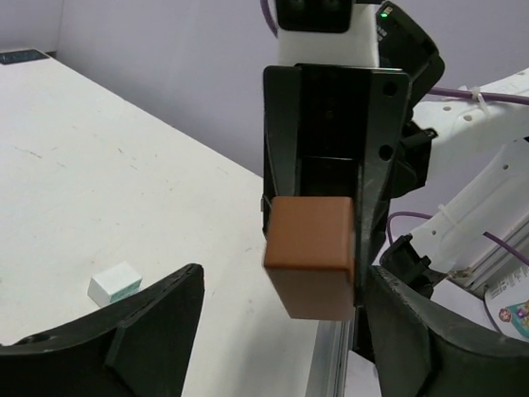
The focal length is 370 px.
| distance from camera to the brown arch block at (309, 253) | 12.6 cm |
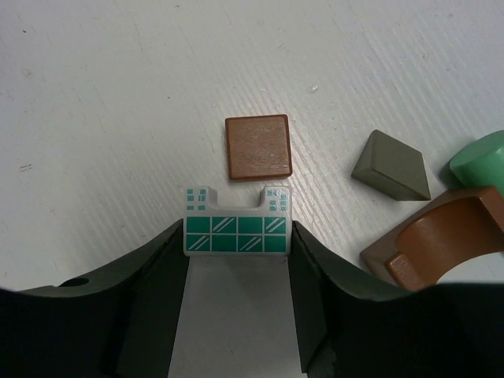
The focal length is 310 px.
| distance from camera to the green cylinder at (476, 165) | 13.8 cm |
